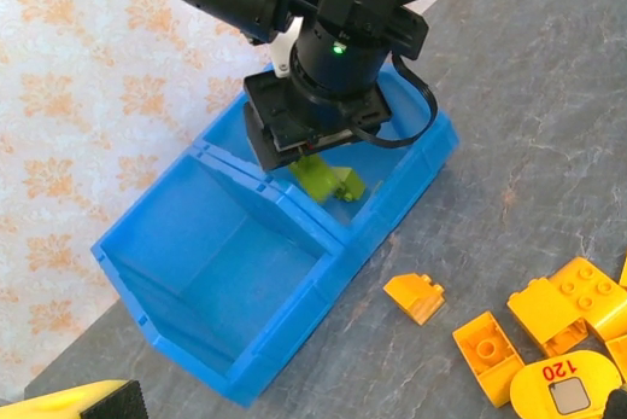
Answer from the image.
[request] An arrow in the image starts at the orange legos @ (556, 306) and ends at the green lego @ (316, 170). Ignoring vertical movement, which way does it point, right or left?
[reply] left
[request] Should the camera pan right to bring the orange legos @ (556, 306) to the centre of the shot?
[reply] yes
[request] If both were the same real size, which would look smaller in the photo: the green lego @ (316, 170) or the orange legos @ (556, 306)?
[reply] the green lego
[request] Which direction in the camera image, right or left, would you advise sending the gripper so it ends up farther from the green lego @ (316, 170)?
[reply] right
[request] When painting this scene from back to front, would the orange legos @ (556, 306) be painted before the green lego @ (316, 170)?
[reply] no
